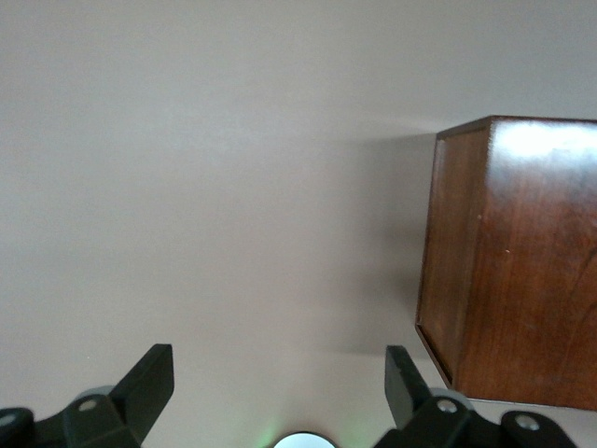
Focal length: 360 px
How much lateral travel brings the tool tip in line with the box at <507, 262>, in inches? 9.8 in to the right.
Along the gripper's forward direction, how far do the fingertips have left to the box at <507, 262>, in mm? 254 mm or so.
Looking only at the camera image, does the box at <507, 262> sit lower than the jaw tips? No.
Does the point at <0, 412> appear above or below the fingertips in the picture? The point at <0, 412> appears below the fingertips in the picture.
